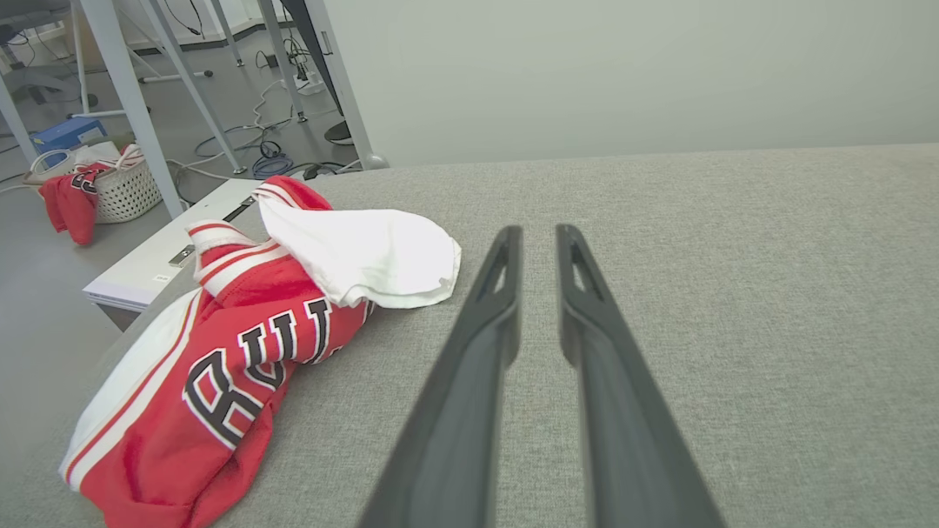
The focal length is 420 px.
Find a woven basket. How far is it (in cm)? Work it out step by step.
Pixel: (127, 190)
Endpoints: (114, 169), (132, 219)
Apparent span = sqrt((132 - 114)**2 + (219 - 169)**2) = 53 px
True span ~ 13.9 cm
Distance from the camera = focal length * true span / apparent span = 420 * 13.9 / 53 = 110.2 cm
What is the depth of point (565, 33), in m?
0.596
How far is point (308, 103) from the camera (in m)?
1.700
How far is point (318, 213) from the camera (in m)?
0.289
